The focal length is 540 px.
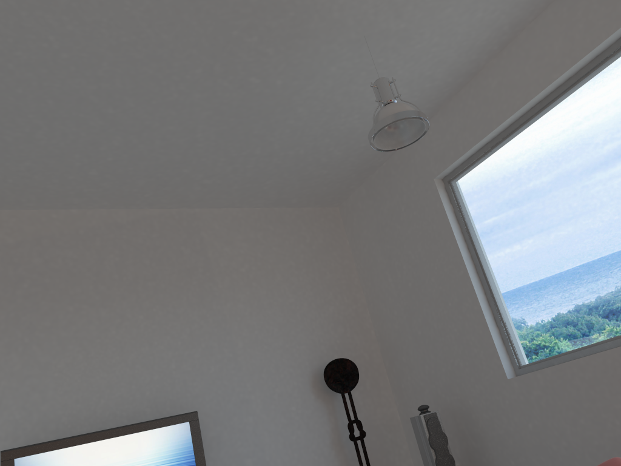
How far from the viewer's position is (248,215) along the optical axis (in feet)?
18.3

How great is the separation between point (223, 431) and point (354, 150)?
2.75 metres

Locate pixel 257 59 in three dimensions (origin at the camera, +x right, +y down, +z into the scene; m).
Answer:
(-0.35, -1.15, 3.56)

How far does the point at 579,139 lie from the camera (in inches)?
148

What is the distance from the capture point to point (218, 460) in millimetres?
4415

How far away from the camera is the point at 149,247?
4.95 meters

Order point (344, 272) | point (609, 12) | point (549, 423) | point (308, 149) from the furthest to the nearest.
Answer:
1. point (344, 272)
2. point (308, 149)
3. point (549, 423)
4. point (609, 12)

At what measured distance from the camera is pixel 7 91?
3281mm

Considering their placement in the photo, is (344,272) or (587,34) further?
(344,272)

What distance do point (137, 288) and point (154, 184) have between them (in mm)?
929

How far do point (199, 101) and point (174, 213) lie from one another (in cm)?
166

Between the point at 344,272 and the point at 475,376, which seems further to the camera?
the point at 344,272

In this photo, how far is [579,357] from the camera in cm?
378

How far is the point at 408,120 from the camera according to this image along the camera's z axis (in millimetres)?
3442

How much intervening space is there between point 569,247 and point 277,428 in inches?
112

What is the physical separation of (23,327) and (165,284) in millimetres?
1174

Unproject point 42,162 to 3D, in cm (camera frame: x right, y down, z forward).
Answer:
(-201, -53, 404)

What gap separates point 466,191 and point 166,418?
10.1ft

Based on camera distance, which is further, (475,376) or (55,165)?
(475,376)

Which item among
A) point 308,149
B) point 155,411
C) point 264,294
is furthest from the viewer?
point 264,294

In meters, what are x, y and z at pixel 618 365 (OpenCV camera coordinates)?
(1.97, 0.85, 3.45)

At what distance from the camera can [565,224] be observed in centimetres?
388

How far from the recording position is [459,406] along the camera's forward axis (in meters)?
4.66
